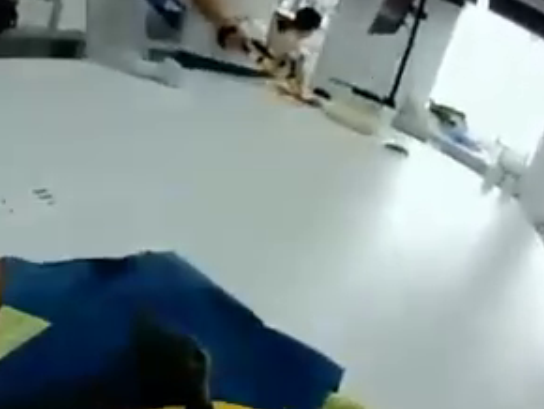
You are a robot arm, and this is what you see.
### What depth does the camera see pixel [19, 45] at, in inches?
Relative to the camera, pixel [19, 45] sits at a depth of 73.9 in.

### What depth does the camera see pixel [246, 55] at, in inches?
Relative to the camera, pixel [246, 55] sits at a depth of 49.8 in.

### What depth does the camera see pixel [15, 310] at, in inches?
Relative to the camera, pixel [15, 310] sits at a depth of 6.5 in.

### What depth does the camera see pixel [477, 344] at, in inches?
Relative to the camera, pixel [477, 344] sits at a depth of 12.6 in.

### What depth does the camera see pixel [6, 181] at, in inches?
Relative to the camera, pixel [6, 181] sits at a depth of 10.8 in.

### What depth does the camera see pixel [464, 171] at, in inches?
Relative to the camera, pixel [464, 171] sits at a depth of 56.6 in.

